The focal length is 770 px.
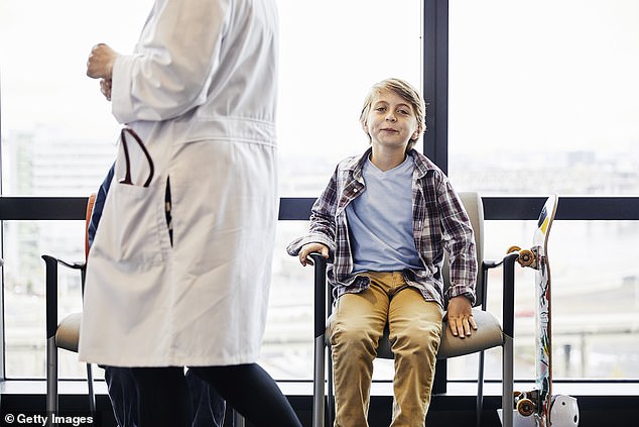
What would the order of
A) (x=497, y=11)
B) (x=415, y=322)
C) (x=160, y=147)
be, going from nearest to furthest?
(x=160, y=147) < (x=415, y=322) < (x=497, y=11)

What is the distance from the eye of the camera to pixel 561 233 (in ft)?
8.81

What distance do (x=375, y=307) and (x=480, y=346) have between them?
307 millimetres

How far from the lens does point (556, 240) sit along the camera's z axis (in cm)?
269

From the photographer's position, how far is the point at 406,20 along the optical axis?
2689mm

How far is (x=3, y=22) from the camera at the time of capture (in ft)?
8.80

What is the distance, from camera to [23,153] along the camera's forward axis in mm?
2717

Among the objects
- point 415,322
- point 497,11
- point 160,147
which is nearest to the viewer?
point 160,147

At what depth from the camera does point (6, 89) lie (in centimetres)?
270

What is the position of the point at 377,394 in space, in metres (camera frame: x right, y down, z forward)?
(0.20, 0.61, 2.62)

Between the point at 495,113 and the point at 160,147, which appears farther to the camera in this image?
the point at 495,113

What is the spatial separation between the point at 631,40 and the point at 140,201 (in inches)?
75.0

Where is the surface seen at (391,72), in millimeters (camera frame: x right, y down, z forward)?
(251, -492, 2699)

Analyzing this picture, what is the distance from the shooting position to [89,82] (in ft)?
8.87

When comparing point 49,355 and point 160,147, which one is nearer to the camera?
point 160,147

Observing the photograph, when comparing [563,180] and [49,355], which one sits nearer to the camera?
[49,355]

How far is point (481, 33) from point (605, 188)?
2.25ft

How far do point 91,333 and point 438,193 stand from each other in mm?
1154

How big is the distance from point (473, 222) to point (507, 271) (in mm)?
326

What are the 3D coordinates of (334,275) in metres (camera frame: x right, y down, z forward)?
(0.04, 0.18, 2.30)

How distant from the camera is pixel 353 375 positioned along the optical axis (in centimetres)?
205

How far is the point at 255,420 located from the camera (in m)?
1.61

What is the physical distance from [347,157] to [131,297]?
1.11 m
